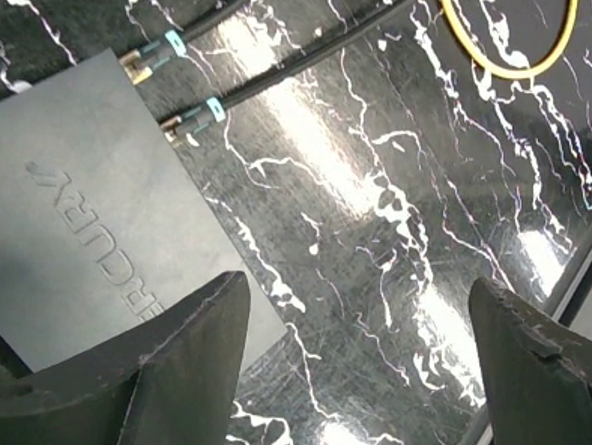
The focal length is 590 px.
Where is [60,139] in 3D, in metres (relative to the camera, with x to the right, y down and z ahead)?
(-0.093, -0.034, 0.246)

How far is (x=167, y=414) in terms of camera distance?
9.4 centimetres

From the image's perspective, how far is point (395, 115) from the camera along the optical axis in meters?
0.374

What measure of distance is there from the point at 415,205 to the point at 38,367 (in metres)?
0.239

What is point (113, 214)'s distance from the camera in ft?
0.848

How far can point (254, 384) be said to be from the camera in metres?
0.327

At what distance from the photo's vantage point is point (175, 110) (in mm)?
297

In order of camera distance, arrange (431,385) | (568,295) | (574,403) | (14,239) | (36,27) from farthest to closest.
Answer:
(568,295), (431,385), (36,27), (14,239), (574,403)

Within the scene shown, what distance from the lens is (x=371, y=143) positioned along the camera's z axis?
36.4cm

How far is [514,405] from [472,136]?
1.095 feet

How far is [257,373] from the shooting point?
0.328m

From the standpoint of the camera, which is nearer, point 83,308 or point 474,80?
point 83,308

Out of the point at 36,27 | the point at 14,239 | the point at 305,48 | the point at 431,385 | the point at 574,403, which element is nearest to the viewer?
the point at 574,403

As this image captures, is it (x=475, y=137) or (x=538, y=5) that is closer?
(x=475, y=137)

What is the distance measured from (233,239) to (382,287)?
4.31 inches

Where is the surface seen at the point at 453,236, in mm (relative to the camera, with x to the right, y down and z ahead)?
(112, 10, 407)

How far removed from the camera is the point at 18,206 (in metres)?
0.240

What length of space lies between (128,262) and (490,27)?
12.30 inches

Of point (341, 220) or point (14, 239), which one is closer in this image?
point (14, 239)

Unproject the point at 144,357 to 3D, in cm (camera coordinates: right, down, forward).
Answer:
(-2.3, 2.1, 9.4)

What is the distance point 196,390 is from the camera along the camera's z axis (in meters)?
0.109

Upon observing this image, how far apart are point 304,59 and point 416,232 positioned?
139 millimetres

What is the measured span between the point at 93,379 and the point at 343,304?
0.280 metres
